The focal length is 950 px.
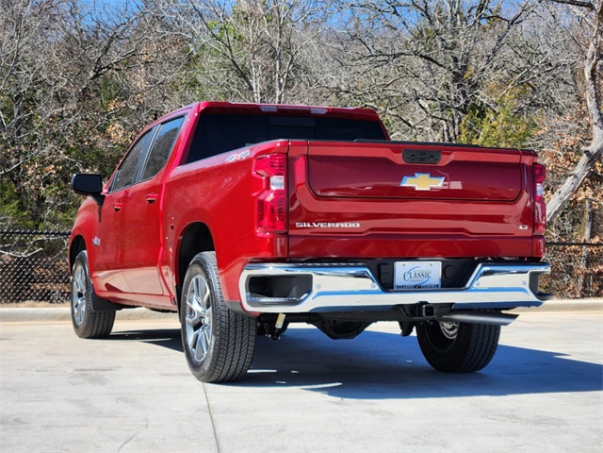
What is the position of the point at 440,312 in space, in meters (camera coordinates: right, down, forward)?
(0.94, 0.58, 6.42)

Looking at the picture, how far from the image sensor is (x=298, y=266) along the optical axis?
587 cm

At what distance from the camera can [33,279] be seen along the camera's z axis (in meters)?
17.4

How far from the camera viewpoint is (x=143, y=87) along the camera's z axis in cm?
2323

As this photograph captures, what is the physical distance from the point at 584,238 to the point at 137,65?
482 inches

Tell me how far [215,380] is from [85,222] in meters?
3.83

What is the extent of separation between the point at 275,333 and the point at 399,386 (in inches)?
38.6

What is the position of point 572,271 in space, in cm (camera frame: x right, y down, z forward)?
(577, 95, 2016)

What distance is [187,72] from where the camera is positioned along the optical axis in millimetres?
22844

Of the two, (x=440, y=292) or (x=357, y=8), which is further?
(x=357, y=8)

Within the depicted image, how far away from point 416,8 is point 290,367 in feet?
54.3

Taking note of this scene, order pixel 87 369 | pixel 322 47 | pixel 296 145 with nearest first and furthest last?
pixel 296 145, pixel 87 369, pixel 322 47

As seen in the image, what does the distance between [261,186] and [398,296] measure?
1131 mm

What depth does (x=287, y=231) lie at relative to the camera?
233 inches

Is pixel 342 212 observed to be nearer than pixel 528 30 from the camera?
Yes

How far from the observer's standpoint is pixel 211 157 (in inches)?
274

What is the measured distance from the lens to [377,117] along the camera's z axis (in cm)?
829

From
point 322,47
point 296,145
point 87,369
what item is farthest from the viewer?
point 322,47

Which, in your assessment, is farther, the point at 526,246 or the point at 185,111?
the point at 185,111

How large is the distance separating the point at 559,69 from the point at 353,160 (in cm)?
1797

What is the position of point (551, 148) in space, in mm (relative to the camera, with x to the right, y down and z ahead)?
(5836, -1813, 22094)

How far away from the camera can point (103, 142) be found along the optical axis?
70.9 ft

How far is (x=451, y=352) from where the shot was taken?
301 inches
